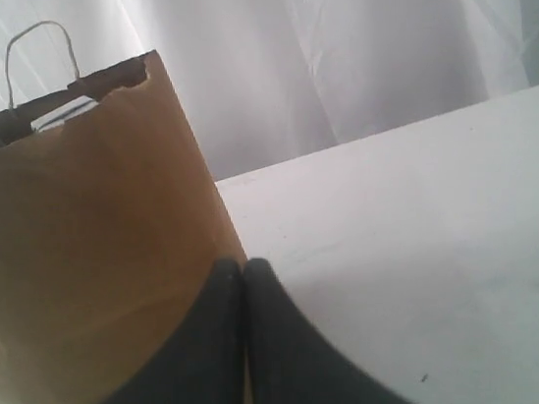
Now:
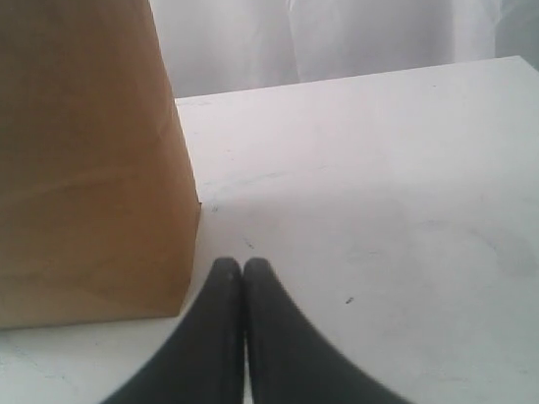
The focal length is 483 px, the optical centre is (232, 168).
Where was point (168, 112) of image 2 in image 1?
[218, 215]
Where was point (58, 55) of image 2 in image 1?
[118, 199]
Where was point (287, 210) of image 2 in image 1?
[346, 284]
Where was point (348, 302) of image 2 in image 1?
[423, 380]
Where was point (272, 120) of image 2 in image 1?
[316, 188]
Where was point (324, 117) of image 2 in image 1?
[366, 178]
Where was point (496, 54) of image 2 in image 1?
[530, 83]
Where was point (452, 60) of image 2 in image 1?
[486, 96]
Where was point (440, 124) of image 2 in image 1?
[484, 169]
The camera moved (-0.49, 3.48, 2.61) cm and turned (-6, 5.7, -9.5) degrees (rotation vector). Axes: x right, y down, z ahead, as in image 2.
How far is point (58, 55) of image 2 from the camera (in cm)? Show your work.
Match in image 1: (118, 199)
Lens distortion: small
Corrected for the turn = (118, 199) rotated by (6, -5.7, 9.5) degrees = (66, 125)
Disparity in y = 125 - 55 = 70 px
Pixels from centre = 125 - 168 = -43 px
Depth = (focal length * move down - pixels from centre * move ahead) / disparity = (483 * 3.48 - (-43) * 2.61) / 70 = (1680.84 - (-112.23)) / 70 = 1793.07 / 70 = 25.6 cm
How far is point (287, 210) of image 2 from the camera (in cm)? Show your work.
Match in image 1: (346, 284)
Lens distortion: small
Corrected for the turn = (346, 284) rotated by (6, -5.7, 9.5) degrees = (279, 243)
Disparity in y = 243 - 210 = 33 px
Pixels from centre = 243 - 168 = 75 px
Depth = (focal length * move down - pixels from centre * move ahead) / disparity = (483 * 3.48 - 75 * 2.61) / 33 = (1680.84 - 195.75) / 33 = 1485.09 / 33 = 45.0 cm
